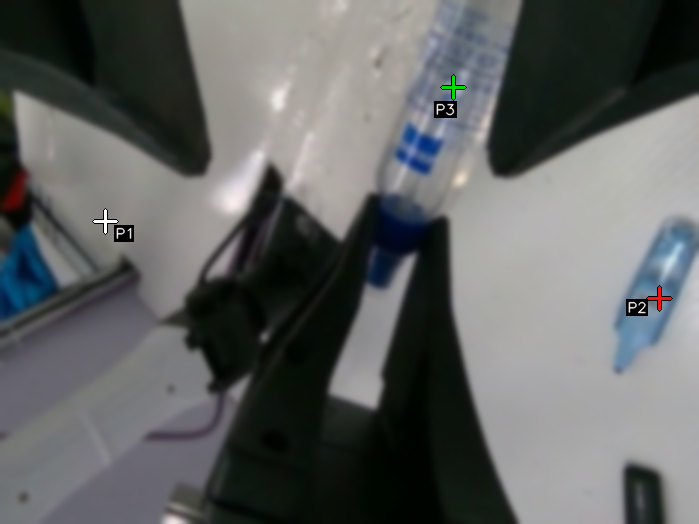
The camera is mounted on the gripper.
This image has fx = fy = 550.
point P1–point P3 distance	30.7 inches
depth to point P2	13.2 inches
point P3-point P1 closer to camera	point P3
